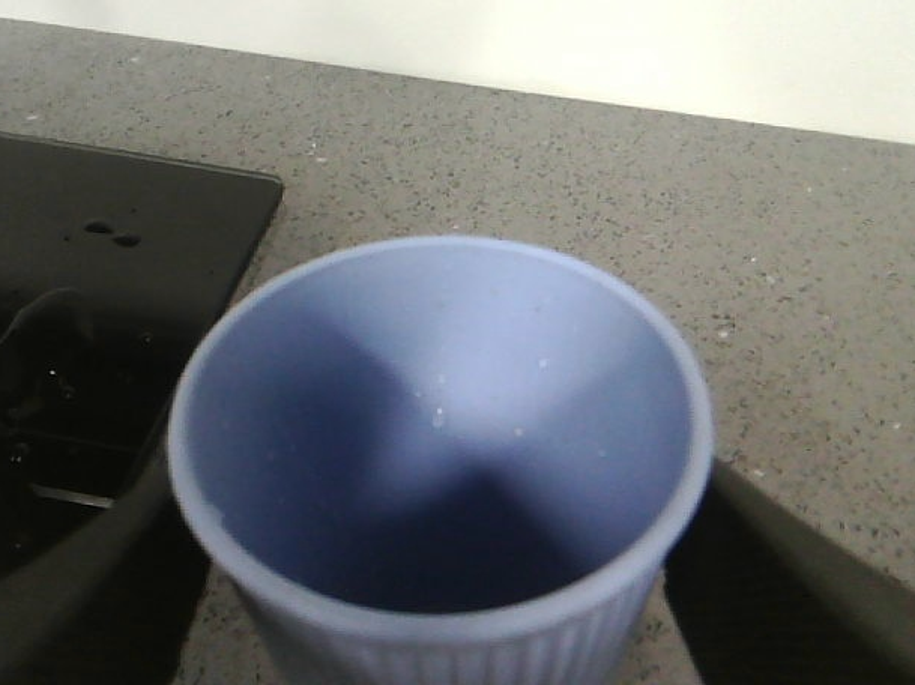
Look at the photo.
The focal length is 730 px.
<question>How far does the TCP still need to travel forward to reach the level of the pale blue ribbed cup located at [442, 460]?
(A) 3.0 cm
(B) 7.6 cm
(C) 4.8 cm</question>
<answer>(A) 3.0 cm</answer>
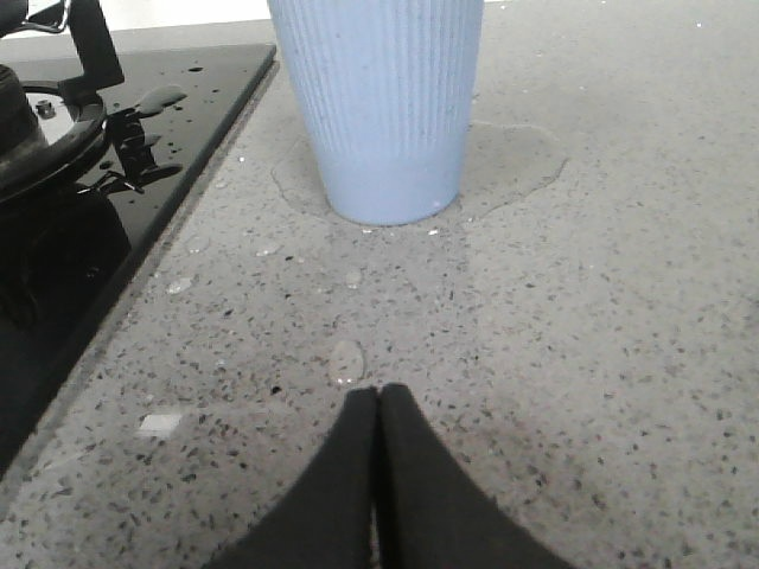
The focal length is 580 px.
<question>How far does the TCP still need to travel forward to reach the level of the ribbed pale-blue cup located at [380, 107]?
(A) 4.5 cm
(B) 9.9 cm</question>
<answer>(B) 9.9 cm</answer>
